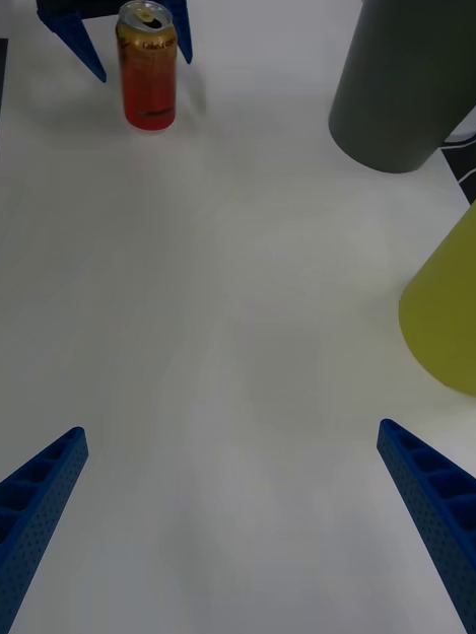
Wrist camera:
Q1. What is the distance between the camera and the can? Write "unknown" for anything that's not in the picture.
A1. I'd estimate 403mm.

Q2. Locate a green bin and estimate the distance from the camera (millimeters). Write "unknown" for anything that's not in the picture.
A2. column 447, row 305, 373mm

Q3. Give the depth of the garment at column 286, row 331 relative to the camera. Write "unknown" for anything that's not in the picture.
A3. unknown

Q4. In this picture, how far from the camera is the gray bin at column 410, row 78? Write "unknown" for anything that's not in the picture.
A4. About 435mm from the camera.

